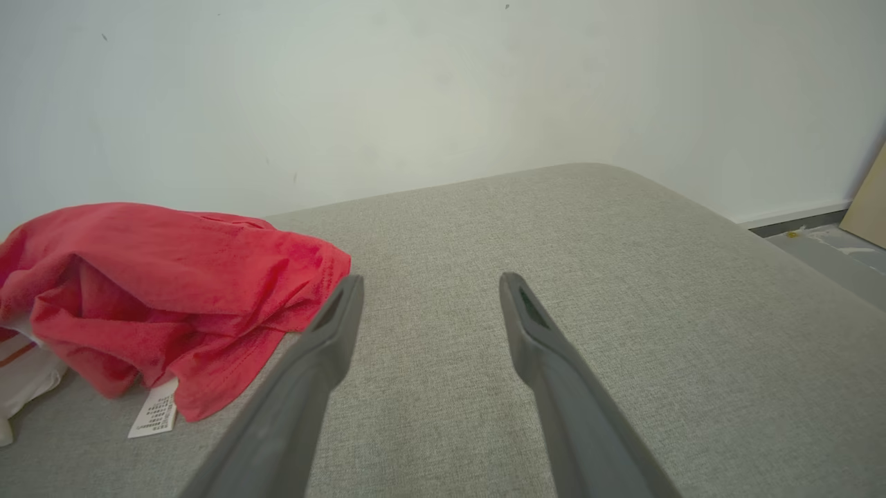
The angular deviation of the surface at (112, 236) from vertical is 35 degrees.
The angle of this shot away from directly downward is 57 degrees.
